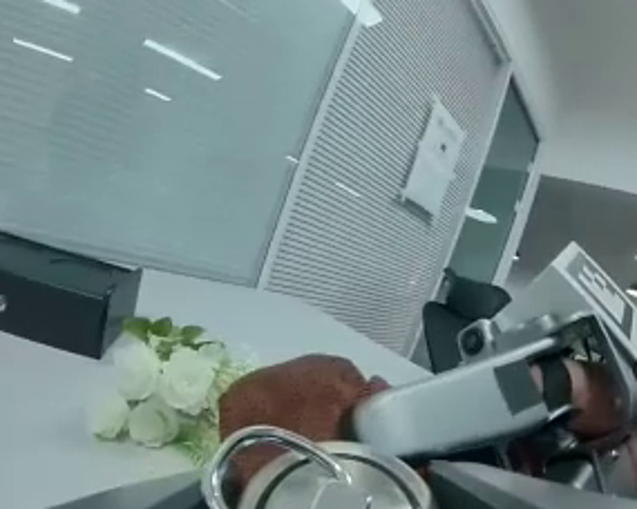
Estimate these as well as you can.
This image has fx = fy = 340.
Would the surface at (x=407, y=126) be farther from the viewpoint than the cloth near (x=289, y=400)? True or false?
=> True
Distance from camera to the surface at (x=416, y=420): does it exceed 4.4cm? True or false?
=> True
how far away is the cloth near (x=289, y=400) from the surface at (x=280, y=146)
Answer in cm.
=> About 97.8cm
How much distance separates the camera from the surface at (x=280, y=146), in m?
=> About 1.008m
